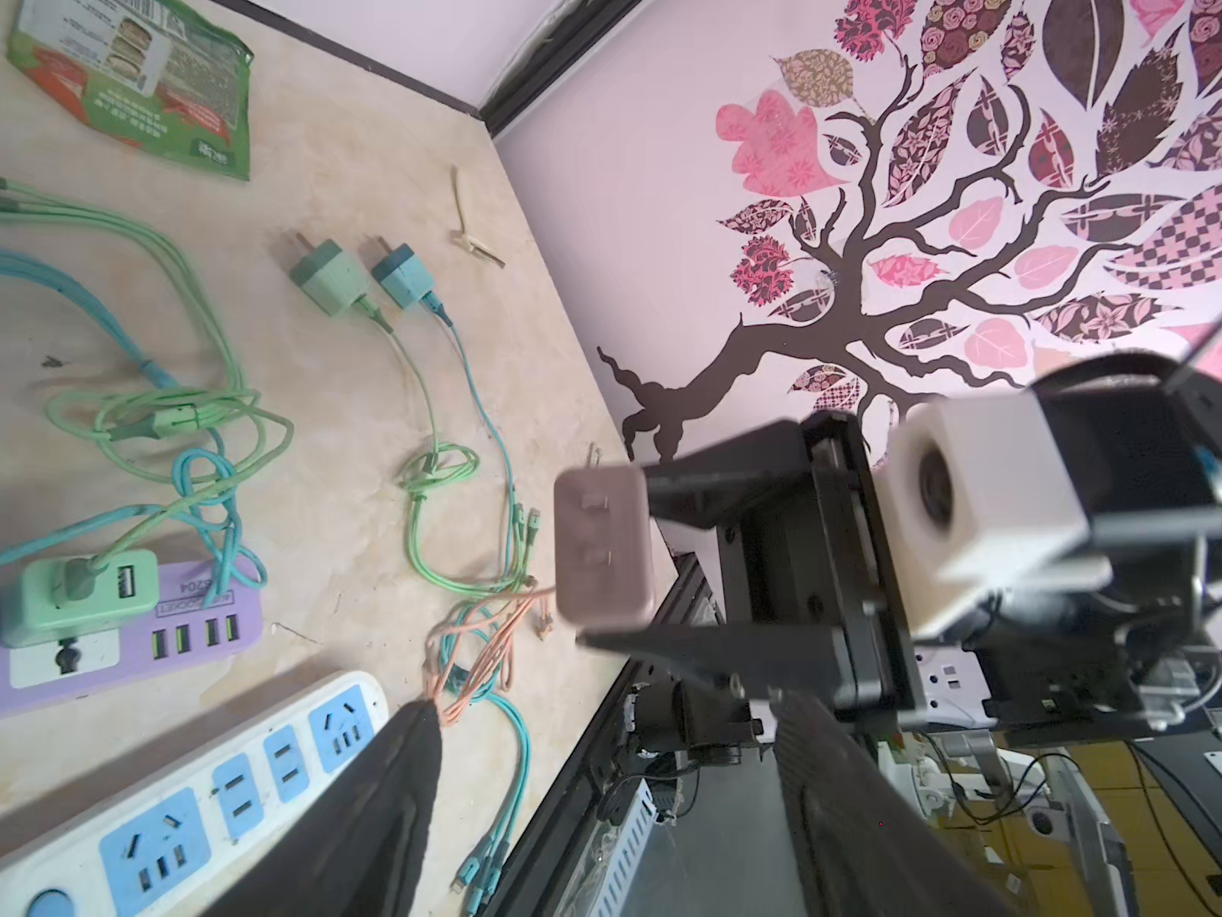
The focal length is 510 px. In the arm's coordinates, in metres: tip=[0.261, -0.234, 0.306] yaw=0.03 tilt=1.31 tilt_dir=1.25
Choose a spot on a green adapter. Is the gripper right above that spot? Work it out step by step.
Green adapter: at (55, 603)
Spot straight below the gripper: (111, 819)
Error right in the picture ~ -0.060 m
Error up in the picture ~ 0.058 m
Picture right, in the arm's axes = (cos(yaw), sin(yaw)) = (cos(0.03), sin(0.03)) = (1.000, 0.030)
Picture up, in the arm's axes = (-sin(yaw), cos(yaw)) = (-0.030, 1.000)
Move = error right * picture right + error up * picture up = -0.060 * (1.000, 0.030) + 0.058 * (-0.030, 1.000) = (-0.062, 0.056) m
Target = tip + move = (0.261, -0.234) + (-0.062, 0.056) = (0.199, -0.178) m
Distance to move = sqrt((-0.062)**2 + 0.056**2) = 0.084 m
Lined up (within 0.02 m)? 0.084 >= 0.02, so no
